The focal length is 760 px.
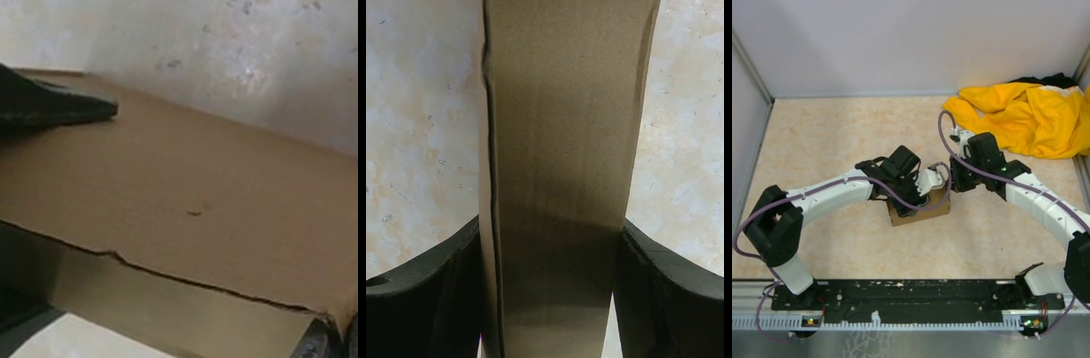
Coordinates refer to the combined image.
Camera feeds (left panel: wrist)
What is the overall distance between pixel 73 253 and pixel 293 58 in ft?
0.441

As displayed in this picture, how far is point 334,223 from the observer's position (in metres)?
0.174

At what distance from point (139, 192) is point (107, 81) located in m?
0.145

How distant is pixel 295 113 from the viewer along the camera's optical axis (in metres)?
0.281

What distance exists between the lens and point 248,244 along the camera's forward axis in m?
0.167

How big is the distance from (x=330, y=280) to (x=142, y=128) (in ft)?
0.325

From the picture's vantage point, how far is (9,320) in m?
0.215

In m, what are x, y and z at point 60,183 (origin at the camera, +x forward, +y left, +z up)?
(0.195, 0.027, -0.001)

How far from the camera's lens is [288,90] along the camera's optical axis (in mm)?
282

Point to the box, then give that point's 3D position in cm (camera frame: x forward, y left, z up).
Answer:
(221, 211), at (17.9, -1.0, -0.8)

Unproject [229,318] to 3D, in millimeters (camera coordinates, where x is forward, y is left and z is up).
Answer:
(160, -11, -29)

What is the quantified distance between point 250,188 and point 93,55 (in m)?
0.159

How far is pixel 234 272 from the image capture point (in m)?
0.160

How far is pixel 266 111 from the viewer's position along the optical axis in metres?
0.288

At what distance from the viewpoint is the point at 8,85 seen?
0.194 metres
